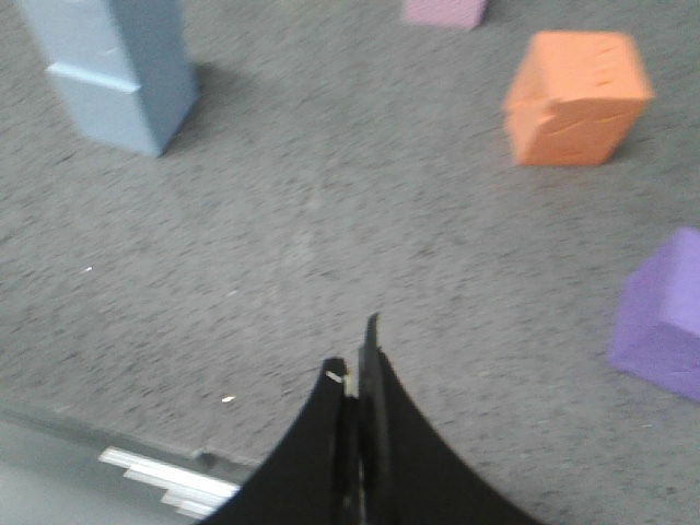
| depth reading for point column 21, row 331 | 0.301 m |
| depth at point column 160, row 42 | 0.333 m |
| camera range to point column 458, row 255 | 0.337 m |
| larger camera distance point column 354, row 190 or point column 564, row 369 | point column 354, row 190 |
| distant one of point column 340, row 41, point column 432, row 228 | point column 340, row 41 |
